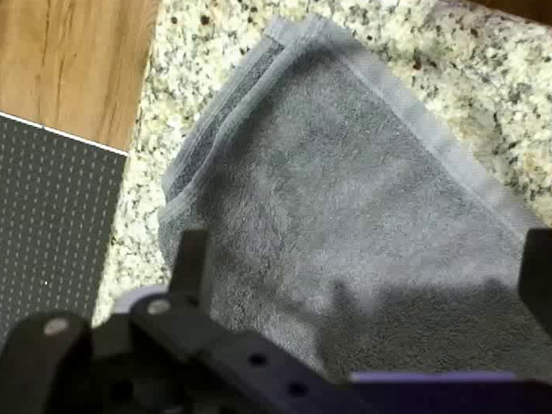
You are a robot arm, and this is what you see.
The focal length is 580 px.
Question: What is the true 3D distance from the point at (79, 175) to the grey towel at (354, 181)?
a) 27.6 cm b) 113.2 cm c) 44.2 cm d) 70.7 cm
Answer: b

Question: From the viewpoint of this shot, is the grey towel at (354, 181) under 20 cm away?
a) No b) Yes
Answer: a

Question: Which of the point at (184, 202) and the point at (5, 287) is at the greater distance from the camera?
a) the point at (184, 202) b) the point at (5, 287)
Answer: b

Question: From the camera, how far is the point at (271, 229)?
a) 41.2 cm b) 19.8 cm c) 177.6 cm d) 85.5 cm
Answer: a

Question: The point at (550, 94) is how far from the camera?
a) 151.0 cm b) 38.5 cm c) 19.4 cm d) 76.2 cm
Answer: b

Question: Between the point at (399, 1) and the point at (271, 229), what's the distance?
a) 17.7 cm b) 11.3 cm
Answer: a

